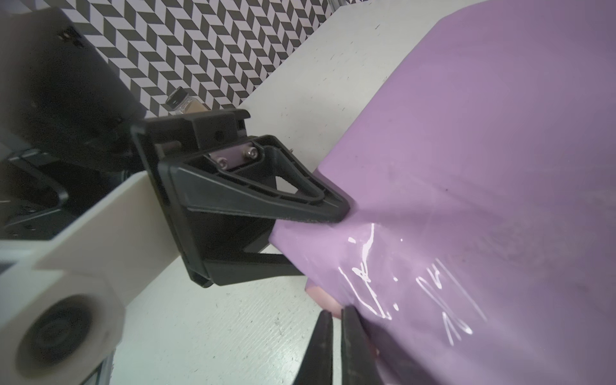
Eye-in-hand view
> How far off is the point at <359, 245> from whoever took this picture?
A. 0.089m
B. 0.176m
A
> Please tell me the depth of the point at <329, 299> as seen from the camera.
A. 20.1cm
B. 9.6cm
B
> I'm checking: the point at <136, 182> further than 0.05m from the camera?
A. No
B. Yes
B
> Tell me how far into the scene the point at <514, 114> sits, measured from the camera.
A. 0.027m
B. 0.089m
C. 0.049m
B
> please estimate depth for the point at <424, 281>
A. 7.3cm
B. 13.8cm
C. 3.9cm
A
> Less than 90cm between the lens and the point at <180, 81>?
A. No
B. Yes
B
